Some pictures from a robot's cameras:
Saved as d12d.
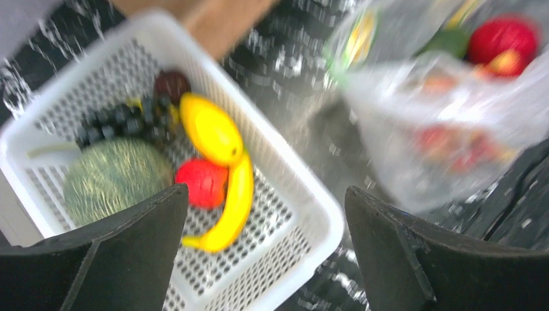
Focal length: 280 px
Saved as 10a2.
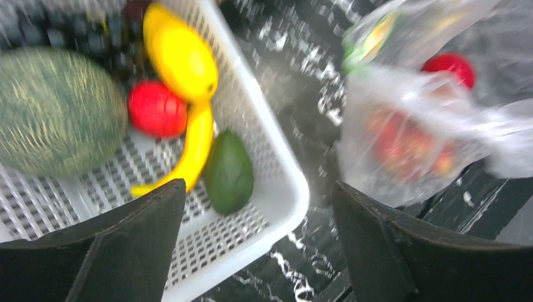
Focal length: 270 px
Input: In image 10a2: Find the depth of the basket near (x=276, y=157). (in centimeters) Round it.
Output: 28 cm
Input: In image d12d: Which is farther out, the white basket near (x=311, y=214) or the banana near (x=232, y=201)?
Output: the banana
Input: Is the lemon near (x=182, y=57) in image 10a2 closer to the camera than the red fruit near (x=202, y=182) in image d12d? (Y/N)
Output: Y
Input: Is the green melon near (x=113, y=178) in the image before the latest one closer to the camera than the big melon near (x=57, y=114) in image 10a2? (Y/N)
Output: N
